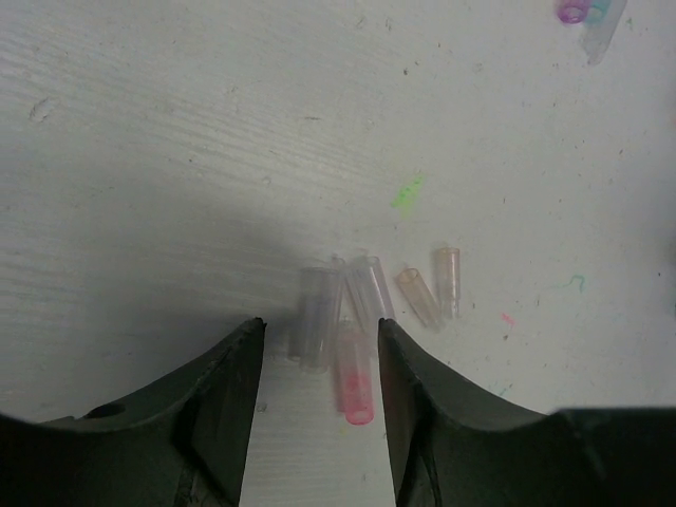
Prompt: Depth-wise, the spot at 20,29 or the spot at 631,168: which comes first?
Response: the spot at 20,29

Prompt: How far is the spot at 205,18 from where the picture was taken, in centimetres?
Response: 12.6 centimeters

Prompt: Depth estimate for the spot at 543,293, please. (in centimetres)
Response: 22.9 centimeters

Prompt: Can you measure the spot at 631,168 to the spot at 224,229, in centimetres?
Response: 24.8 centimeters

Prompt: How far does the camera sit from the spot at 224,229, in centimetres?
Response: 14.0 centimeters

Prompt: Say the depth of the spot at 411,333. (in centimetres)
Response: 18.7 centimeters

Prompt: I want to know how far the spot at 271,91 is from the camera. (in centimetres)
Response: 14.0 centimeters

